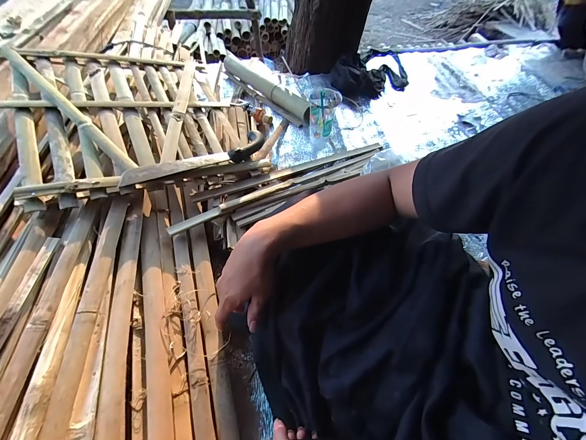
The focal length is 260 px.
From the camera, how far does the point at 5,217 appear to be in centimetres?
48.0

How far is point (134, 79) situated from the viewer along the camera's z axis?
0.740 meters

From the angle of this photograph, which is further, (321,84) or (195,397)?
(321,84)

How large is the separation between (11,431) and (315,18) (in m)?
1.250

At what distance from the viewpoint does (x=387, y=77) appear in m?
1.075

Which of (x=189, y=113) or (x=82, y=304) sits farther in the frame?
(x=189, y=113)

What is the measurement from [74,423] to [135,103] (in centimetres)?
65.1

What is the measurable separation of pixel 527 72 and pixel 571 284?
141.6 centimetres

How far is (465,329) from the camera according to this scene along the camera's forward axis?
339mm

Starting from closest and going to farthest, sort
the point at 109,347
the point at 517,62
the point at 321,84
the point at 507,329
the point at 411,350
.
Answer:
the point at 507,329 < the point at 411,350 < the point at 109,347 < the point at 321,84 < the point at 517,62

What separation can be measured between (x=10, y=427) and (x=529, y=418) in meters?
0.596

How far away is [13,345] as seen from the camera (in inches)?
14.67

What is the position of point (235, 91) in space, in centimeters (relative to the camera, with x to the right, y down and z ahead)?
(-22.3, -50.2, 101.8)

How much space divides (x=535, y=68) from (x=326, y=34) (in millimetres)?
956

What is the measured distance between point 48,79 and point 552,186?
930mm

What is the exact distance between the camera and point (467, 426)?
0.285 m

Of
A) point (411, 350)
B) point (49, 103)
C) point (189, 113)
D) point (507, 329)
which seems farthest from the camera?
point (189, 113)

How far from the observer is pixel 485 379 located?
0.300 meters

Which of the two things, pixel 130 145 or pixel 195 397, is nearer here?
pixel 195 397

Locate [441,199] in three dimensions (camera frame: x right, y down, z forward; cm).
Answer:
(17.2, -2.3, 30.2)

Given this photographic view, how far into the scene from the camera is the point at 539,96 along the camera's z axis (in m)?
1.038

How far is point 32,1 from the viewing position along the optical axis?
1.019m

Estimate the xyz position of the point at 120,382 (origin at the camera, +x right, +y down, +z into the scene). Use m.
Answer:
(-0.256, 0.240, 0.387)
